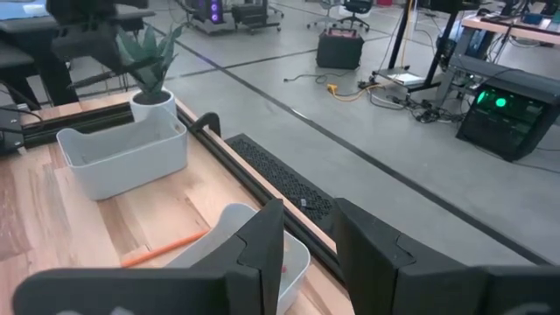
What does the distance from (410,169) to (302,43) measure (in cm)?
310.8

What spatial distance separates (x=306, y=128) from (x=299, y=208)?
63.66 inches

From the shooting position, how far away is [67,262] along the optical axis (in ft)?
1.277

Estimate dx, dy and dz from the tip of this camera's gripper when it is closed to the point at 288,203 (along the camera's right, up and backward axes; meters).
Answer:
(0.003, -0.058, -0.385)

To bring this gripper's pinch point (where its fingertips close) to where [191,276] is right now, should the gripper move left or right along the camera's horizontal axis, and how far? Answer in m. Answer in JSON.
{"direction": "left", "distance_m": 0.022}

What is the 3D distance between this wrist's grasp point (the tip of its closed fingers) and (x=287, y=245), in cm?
27.6

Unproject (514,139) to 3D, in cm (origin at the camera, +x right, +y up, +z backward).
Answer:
(175.9, 14.7, -211.6)

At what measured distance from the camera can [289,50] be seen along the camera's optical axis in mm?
4113

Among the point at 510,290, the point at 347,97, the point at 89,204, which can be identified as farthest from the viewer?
the point at 347,97

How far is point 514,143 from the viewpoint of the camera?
2.121 m

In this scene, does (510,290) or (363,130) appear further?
(363,130)

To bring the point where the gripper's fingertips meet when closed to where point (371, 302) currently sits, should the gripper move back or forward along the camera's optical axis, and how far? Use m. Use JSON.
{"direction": "back", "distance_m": 0.038}

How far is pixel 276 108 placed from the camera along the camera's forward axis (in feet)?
8.771

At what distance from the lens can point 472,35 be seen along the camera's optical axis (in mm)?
2381

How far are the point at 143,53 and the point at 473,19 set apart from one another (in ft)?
8.812

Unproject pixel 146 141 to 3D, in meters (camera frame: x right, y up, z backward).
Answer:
(-0.282, 0.037, -0.596)

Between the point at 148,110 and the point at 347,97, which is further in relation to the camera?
the point at 347,97

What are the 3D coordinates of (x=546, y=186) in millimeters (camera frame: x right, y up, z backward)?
(1835, -192, -1947)

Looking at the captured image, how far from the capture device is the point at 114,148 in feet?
1.851

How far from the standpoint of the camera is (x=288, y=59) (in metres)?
3.760

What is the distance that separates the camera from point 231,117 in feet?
8.143

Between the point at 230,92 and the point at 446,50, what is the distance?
222.3 centimetres

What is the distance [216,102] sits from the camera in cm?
269.8

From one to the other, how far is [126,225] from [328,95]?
2725 millimetres

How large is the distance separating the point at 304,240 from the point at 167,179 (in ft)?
0.932

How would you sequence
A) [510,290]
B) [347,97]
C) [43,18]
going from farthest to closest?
[347,97]
[43,18]
[510,290]

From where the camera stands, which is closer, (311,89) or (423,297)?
(423,297)
